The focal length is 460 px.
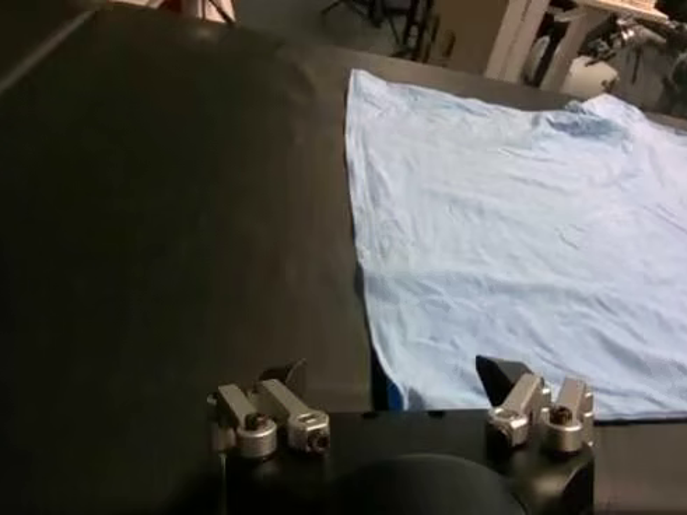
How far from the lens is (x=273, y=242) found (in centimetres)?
33.0

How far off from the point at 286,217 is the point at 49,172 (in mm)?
170

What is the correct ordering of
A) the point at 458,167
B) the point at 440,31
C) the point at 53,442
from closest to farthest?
1. the point at 53,442
2. the point at 458,167
3. the point at 440,31

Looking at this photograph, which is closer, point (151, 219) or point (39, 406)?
point (39, 406)

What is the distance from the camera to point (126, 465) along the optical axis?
0.706ft

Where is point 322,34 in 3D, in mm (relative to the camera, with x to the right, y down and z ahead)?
(-128, -1398, 2890)

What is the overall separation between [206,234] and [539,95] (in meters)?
0.520

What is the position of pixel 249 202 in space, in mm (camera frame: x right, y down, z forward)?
(-71, -42, 356)

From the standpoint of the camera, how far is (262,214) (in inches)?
13.77

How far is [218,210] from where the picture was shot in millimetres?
344

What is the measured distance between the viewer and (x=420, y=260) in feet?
1.109

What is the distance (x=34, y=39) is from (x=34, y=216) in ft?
0.869

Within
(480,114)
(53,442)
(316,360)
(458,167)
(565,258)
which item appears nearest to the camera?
(53,442)

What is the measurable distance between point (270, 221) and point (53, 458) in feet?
0.629

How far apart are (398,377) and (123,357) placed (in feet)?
0.491

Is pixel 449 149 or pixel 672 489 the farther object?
pixel 449 149

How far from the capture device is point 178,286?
0.290 m

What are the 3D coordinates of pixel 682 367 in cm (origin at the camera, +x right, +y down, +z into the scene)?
(23.6, 7.6, 30.1)

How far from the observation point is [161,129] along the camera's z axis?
0.403 meters

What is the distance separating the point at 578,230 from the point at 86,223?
0.392 m

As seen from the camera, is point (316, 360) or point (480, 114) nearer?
point (316, 360)

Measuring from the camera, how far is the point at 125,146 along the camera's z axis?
0.377m

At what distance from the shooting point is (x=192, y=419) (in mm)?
234
